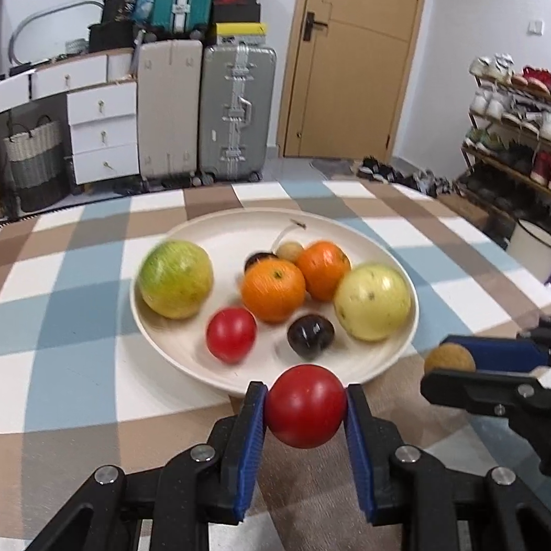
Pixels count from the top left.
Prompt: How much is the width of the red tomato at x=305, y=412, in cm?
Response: About 2.7 centimetres.

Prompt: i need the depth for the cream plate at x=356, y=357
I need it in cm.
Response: Approximately 20.1 centimetres.

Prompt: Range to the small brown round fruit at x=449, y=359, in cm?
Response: The camera is 14.1 centimetres from the small brown round fruit at x=449, y=359.

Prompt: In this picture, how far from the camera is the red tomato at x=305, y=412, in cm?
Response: Roughly 10.0 centimetres from the viewpoint.

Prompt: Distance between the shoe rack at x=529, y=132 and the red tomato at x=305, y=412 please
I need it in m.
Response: About 1.575 metres.

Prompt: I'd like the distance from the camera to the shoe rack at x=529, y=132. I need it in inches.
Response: Estimated at 39.7 inches.

